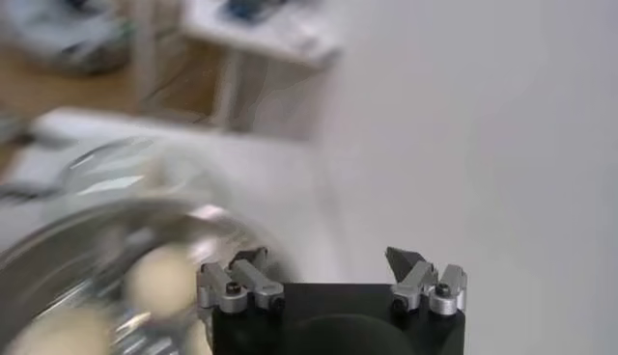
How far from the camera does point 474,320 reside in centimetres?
36.2

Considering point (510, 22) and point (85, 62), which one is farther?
point (85, 62)

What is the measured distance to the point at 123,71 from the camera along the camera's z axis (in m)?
1.724

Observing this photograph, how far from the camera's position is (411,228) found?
0.483 meters

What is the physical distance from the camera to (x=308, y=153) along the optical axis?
0.835 metres

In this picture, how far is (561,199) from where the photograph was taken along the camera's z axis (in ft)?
0.925

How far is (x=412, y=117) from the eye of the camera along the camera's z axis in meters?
0.503

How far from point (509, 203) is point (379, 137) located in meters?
0.286

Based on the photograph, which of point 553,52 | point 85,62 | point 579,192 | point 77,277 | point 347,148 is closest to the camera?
point 579,192

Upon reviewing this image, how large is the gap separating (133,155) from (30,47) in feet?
4.446

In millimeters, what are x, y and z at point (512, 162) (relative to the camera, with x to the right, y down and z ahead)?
(210, -17, 330)

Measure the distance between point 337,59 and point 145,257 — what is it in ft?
2.037

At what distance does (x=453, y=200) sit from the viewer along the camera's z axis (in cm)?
40.8

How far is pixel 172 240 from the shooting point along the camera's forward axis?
403mm

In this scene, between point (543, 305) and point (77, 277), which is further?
point (77, 277)

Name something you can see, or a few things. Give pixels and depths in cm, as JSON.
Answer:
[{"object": "baozi", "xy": [158, 278], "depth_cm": 33.8}, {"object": "steamer", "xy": [57, 256], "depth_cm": 32.4}]

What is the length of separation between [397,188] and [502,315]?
242 mm

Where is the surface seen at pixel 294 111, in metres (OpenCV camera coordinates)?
(-0.056, -0.215, 1.008)
